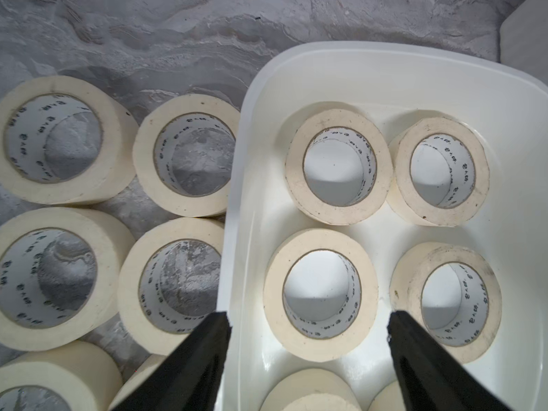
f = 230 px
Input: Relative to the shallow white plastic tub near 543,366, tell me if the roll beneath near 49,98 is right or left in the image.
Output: left
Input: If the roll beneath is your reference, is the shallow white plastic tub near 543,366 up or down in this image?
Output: down
